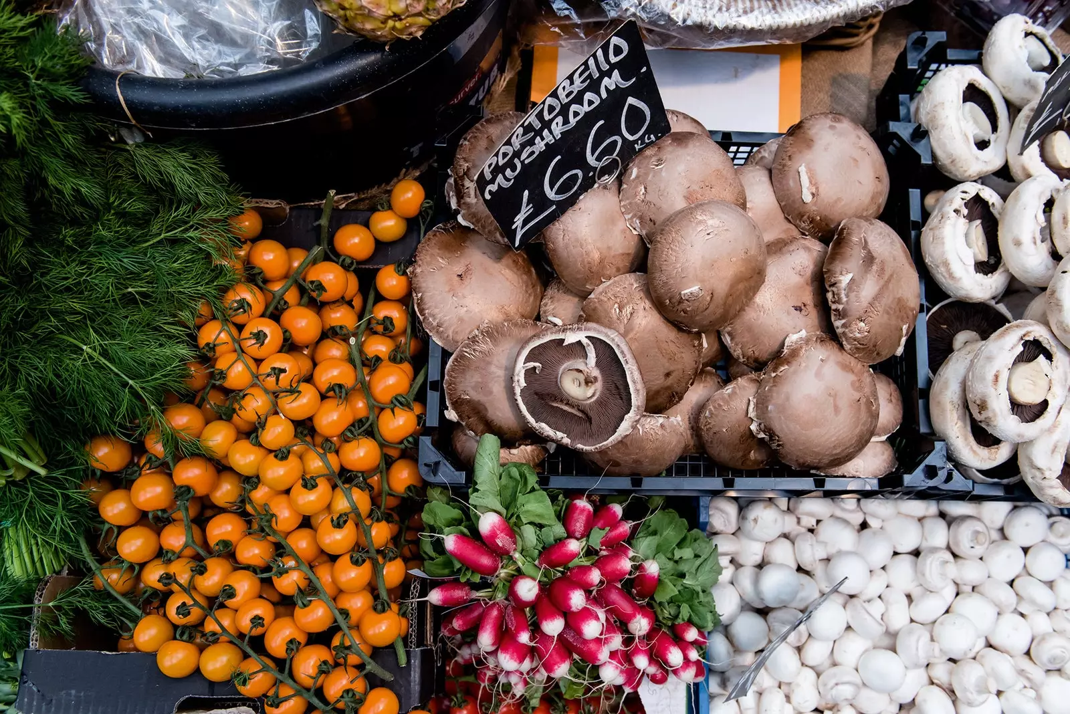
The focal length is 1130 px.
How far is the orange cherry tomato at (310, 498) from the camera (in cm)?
84.8
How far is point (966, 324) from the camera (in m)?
0.956
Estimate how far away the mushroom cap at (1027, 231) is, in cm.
89.1
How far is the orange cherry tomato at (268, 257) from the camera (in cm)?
90.6
